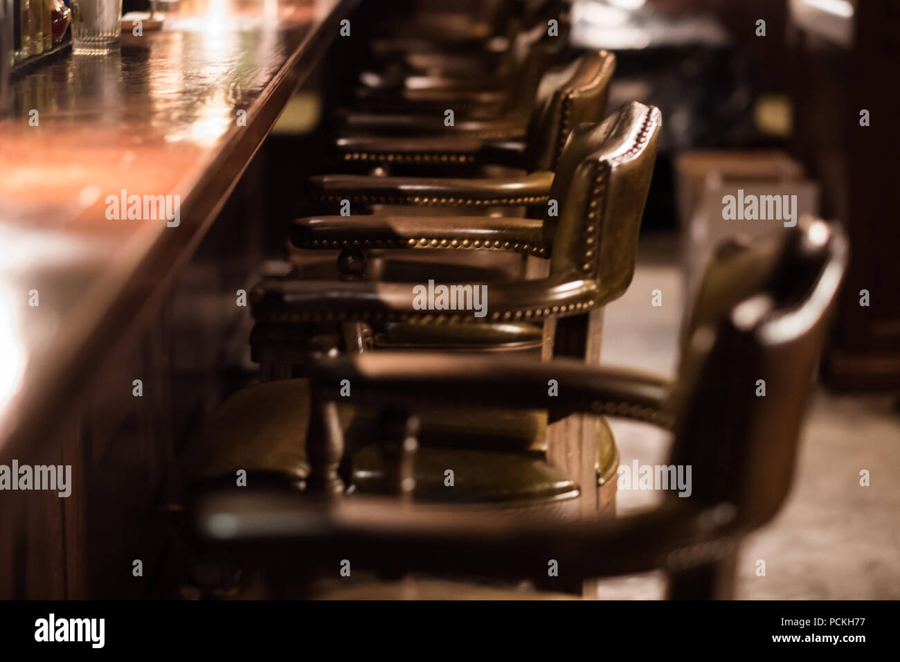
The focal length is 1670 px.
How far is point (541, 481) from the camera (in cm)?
198.6
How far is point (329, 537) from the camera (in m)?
1.47
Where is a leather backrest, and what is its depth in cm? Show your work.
Position in the image: (755, 358)
Endpoints: (720, 501), (804, 220)
Size in pixels = √((804 − 720)² + (501 − 220)²) = 293 px
Physical size ≈ 26.7 cm
Distance = focal length × physical size / size in pixels = 1670 × 26.7 / 293 = 152.2 cm
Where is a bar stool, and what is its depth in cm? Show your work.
Position in the image: (467, 434)
Endpoints: (194, 478), (647, 189)
Size in pixels = √((647 − 194)² + (478 − 189)²) = 537 px
Physical size ≈ 65.8 cm
Distance = focal length × physical size / size in pixels = 1670 × 65.8 / 537 = 204.6 cm
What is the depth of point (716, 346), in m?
1.51
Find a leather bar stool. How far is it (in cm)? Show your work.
Position in the image: (698, 408)
Endpoints: (212, 557), (815, 363)
Size in pixels = √((815 − 212)² + (557 − 363)²) = 633 px
Physical size ≈ 57.4 cm
Distance = focal length × physical size / size in pixels = 1670 × 57.4 / 633 = 151.4 cm
